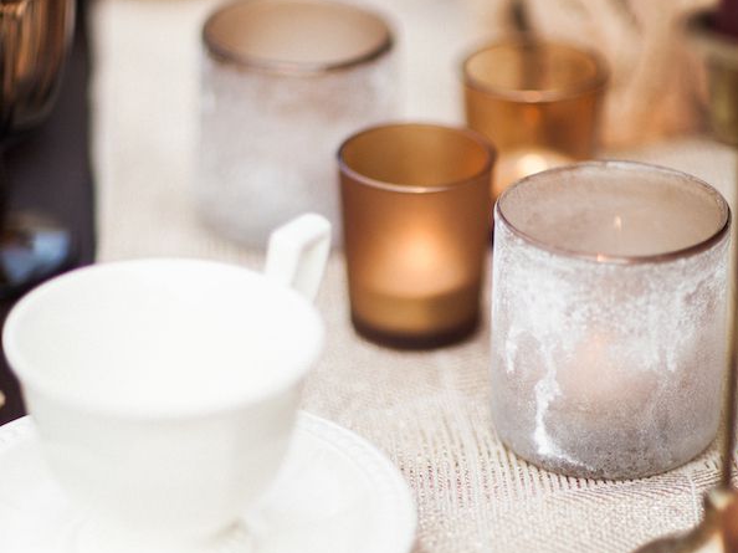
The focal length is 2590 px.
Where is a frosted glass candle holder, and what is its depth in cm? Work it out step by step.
Position in the image: (609, 318)
Opposite edges: (601, 475), (616, 162)
Size in pixels = √((616 - 601)² + (475 - 162)²) = 313 px
Actual size ≈ 10.6 cm
Depth = focal length × actual size / size in pixels = 2590 × 10.6 / 313 = 87.7 cm
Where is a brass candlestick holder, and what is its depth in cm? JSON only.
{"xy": [719, 537], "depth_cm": 80.7}
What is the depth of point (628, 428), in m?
0.877
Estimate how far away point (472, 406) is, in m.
0.947
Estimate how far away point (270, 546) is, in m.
0.832
